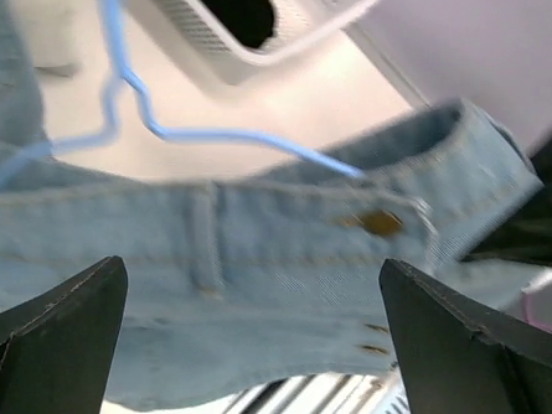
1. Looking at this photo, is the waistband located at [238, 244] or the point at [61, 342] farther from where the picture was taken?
The waistband located at [238, 244]
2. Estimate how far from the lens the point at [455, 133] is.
19.7 cm
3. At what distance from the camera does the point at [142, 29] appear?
60.7 cm
